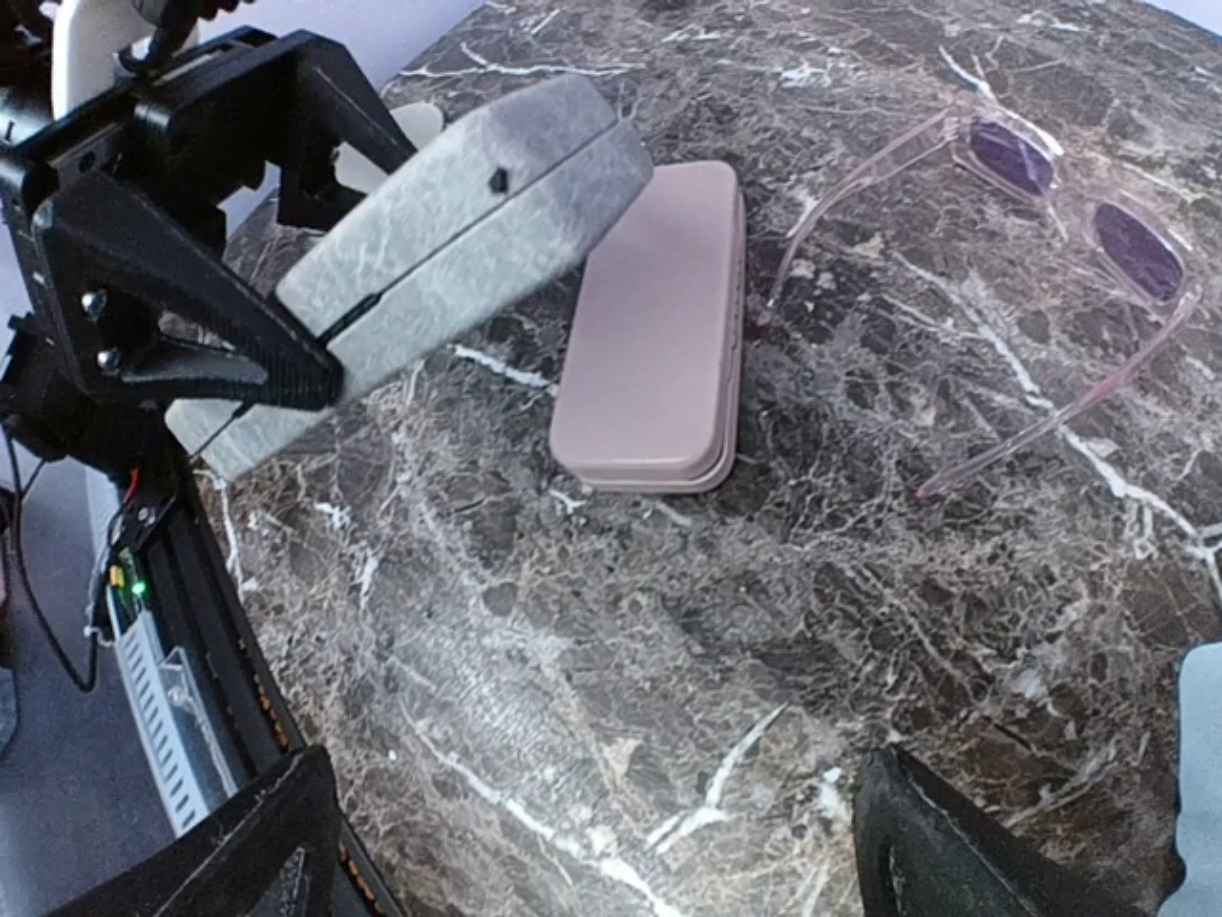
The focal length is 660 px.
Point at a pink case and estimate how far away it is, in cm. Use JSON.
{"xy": [646, 405], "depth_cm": 25.1}
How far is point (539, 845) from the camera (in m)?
0.225
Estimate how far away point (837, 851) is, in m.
0.186
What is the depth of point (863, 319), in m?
0.263
